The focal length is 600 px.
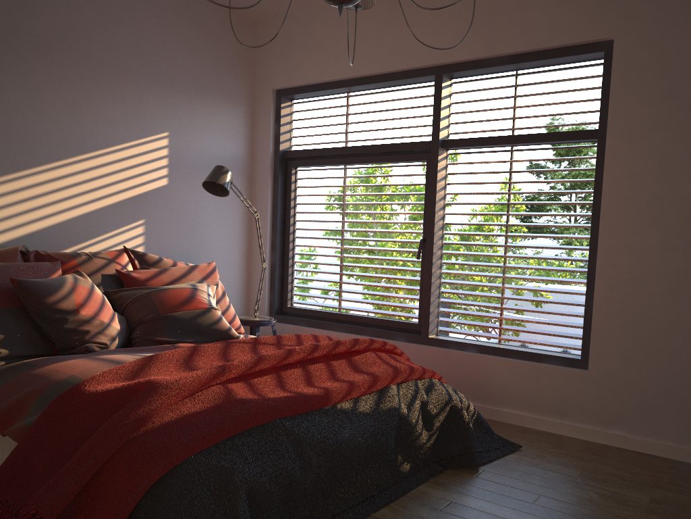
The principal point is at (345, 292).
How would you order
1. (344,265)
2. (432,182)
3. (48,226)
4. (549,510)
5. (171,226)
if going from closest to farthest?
(549,510), (48,226), (432,182), (171,226), (344,265)

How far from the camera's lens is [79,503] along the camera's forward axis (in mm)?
1897

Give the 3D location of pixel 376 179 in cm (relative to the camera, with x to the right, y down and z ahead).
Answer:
(24, -87, 458)

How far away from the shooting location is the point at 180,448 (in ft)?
6.24

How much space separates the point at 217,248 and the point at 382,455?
275 centimetres

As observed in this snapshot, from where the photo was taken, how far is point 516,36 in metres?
3.73

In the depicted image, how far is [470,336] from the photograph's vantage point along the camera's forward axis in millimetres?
4195

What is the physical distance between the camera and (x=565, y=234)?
379 cm

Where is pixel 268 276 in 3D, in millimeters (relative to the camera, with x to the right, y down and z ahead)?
(-658, -134, 5089)

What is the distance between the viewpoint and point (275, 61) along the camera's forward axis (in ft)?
16.1

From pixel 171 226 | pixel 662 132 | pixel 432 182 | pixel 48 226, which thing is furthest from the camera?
pixel 171 226

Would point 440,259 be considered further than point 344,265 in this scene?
No

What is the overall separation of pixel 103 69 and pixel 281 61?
1480mm

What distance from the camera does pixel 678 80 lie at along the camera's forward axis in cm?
323

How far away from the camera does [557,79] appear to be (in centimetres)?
377

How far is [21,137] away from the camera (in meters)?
3.54

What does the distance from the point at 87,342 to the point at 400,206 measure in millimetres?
2438

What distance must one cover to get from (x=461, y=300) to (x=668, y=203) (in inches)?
56.8

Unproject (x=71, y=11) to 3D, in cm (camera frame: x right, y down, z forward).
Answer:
(-170, -175, 372)

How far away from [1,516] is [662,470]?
3.04 meters

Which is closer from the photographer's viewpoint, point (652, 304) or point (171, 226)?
point (652, 304)

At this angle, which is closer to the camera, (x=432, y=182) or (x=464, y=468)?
(x=464, y=468)

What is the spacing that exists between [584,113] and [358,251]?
1886mm
